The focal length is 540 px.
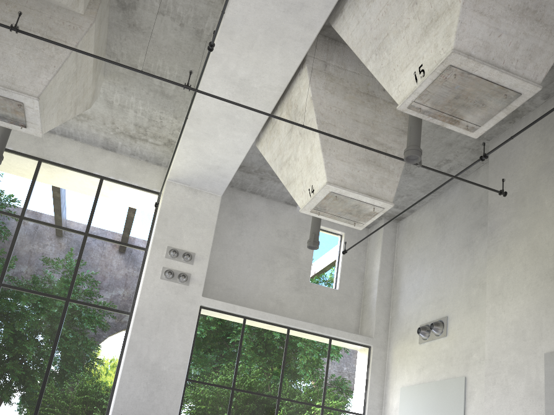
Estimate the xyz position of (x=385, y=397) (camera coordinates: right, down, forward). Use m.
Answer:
(2.71, 4.71, 13.11)

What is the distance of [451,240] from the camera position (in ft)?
41.4

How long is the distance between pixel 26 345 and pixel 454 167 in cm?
1877

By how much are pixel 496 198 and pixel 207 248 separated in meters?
6.48

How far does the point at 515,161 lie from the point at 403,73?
15.7ft

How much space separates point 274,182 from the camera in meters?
14.4

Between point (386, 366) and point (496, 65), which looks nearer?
point (496, 65)

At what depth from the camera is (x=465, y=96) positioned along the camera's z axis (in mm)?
6681

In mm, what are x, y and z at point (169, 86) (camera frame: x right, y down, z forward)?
(-2201, -2442, 11581)

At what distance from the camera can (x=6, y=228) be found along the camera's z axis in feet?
92.4

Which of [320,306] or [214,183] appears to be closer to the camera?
[214,183]

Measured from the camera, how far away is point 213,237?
13.3m

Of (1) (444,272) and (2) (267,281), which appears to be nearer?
(1) (444,272)

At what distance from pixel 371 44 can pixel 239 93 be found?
318cm

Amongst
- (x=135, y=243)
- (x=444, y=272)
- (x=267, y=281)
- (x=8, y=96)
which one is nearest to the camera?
(x=8, y=96)

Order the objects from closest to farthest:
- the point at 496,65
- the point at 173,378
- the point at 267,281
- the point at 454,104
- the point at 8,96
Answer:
the point at 496,65 < the point at 454,104 < the point at 8,96 < the point at 173,378 < the point at 267,281

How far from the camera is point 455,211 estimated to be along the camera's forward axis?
12848 millimetres

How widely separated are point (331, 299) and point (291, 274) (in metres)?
1.30

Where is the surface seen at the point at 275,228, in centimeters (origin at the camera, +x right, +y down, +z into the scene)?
(-3, 58, 1490)

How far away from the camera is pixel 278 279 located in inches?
564

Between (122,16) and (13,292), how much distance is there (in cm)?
1774

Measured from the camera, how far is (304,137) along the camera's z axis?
9473 mm

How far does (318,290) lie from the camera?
14596mm
